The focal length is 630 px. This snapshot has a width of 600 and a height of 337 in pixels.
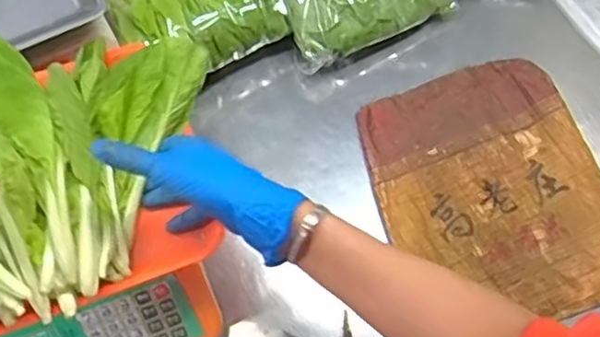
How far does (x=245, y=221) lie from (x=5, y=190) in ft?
0.591

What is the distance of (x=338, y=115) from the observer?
713 millimetres

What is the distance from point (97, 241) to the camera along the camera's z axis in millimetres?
508

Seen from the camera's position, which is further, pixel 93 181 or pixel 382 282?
pixel 93 181

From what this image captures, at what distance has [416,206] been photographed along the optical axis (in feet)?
2.149

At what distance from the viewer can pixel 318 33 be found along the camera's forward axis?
704 mm

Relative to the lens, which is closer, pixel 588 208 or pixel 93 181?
pixel 93 181

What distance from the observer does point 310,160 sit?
2.282 ft

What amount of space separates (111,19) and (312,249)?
1.348 ft

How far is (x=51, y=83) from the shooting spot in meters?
0.528

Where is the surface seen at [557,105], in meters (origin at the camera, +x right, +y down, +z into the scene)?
(0.290, -0.070, 0.694)

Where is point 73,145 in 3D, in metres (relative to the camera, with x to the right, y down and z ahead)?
(-0.179, -0.017, 0.514)

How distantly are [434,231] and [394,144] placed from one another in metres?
0.108

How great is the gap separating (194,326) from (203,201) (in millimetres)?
185

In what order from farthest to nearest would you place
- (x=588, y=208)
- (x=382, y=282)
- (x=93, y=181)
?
(x=588, y=208) → (x=93, y=181) → (x=382, y=282)

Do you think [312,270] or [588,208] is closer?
[312,270]

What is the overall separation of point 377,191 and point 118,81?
28.0 cm

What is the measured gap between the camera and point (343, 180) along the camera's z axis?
0.692 metres

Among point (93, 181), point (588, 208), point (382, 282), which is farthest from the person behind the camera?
point (588, 208)

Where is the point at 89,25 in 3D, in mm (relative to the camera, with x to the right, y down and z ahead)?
(-216, -148, 674)

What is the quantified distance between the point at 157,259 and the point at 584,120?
49.2 centimetres

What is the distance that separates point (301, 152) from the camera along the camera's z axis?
69.8cm

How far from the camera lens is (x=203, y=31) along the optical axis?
68.5 cm
